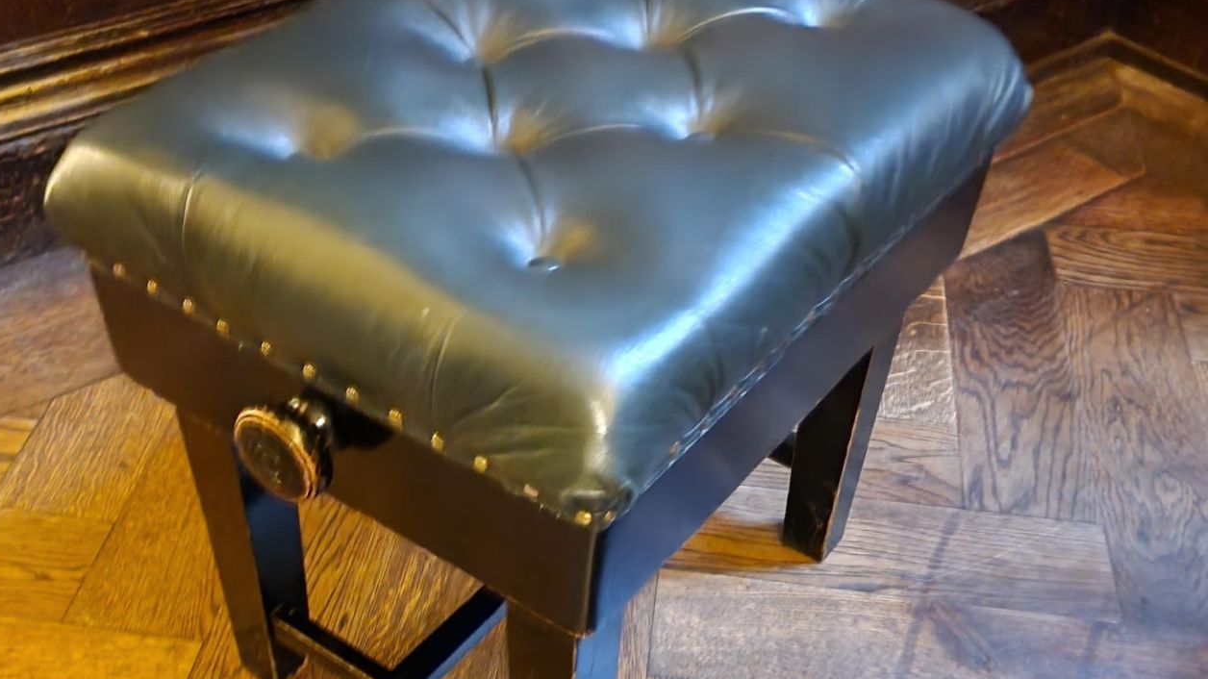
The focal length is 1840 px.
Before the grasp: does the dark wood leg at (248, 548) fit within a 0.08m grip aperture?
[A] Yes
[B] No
A
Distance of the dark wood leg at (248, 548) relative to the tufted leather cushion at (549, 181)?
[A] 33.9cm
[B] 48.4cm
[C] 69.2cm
A
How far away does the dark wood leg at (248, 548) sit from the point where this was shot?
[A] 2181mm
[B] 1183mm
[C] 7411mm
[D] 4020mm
B
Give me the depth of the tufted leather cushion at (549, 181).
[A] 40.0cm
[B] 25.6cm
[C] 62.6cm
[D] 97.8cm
D
